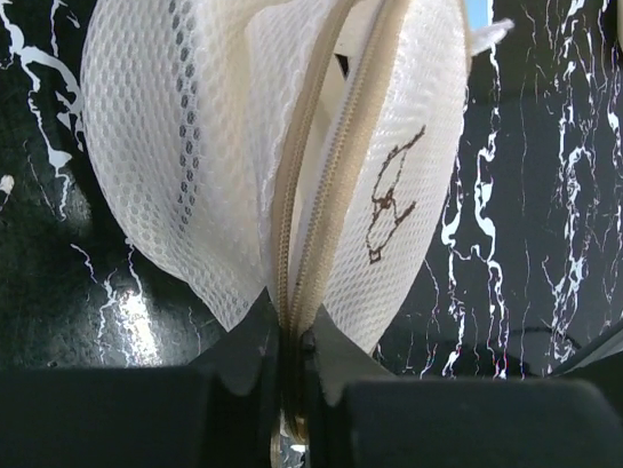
Camera-to-point at (24,250) range, in inches? Round it. Format: JSON
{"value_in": 7}
Camera-to-point at (33,344) range, in inches? Round it. Format: JSON
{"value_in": 7}
Camera-to-point at (55,9) range, in inches? Round it. Format: JSON
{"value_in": 7}
Camera-to-point at (126,334) range, in inches? Round it. Format: JSON
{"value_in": 8}
Camera-to-point at (71,139) range, in inches? Round it. Format: JSON
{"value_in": 7}
Camera-to-point at (130,31) range, in inches? Round it. Format: JSON
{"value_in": 6}
